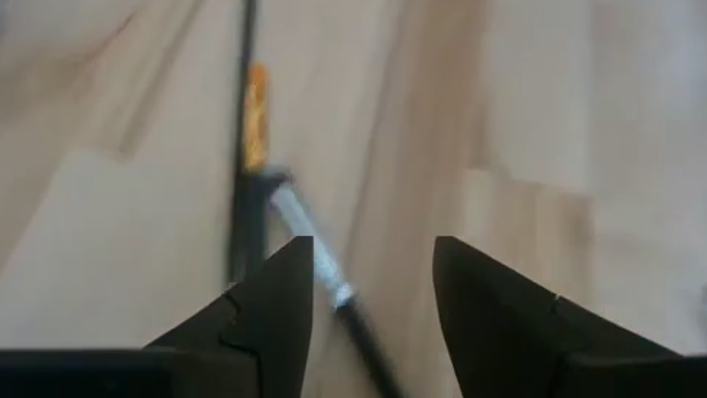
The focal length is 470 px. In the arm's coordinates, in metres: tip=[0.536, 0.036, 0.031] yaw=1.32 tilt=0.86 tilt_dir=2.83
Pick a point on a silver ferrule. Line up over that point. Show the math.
Silver ferrule: at (326, 264)
Spot straight below the gripper: (366, 299)
Error right in the picture ~ -0.012 m
Error up in the picture ~ 0.010 m
Picture right, in the arm's axes = (cos(yaw), sin(yaw)) = (cos(1.32), sin(1.32)) = (0.248, 0.969)
Picture up, in the arm's axes = (-sin(yaw), cos(yaw)) = (-0.969, 0.248)
Move = error right * picture right + error up * picture up = -0.012 * (0.248, 0.969) + 0.010 * (-0.969, 0.248) = (-0.013, -0.009) m
New position = tip + move = (0.536, 0.036) + (-0.013, -0.009) = (0.523, 0.027) m
Distance to move = sqrt((-0.013)**2 + (-0.009)**2) = 0.016 m
Lined up to begin with (within 0.02 m)? 0.016 < 0.02, so yes
